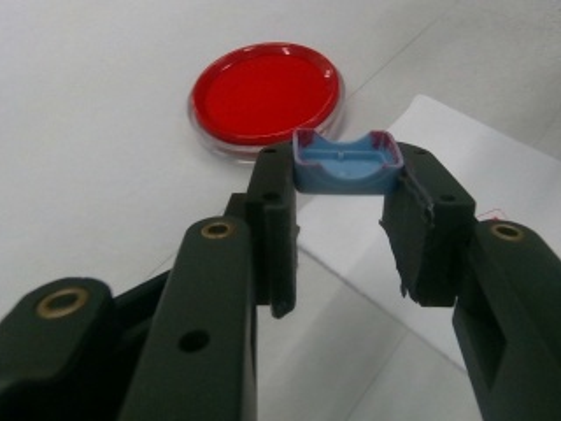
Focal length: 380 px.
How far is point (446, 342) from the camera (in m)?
0.13
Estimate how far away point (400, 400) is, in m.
0.12
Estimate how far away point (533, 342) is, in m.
0.05
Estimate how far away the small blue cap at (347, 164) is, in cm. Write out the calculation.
Real size ≈ 1.2 cm
Edge pixels: (347, 142), (347, 193)
Size in pixels = 193 − 142 = 51 px
Depth = focal length × real size ÷ size in pixels = 380 × 1.2 ÷ 51 = 8.9 cm
